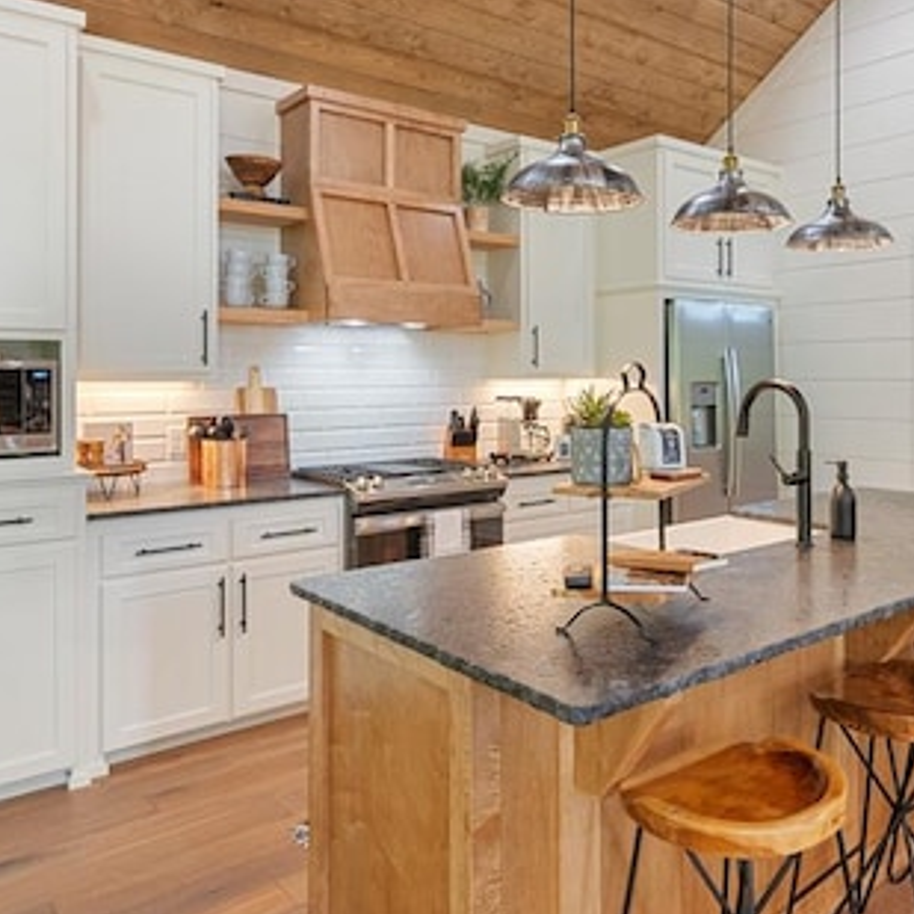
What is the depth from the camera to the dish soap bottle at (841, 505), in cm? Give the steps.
Edges: (843, 459), (843, 541)
Physical size parallel to the image plane ≈ 22.7 cm
Size in the image = 541 − 459 = 82 px
Focal length ≈ 900 px
Depth = focal length × physical size / size in the image = 900 × 22.7 / 82 = 249.1 cm
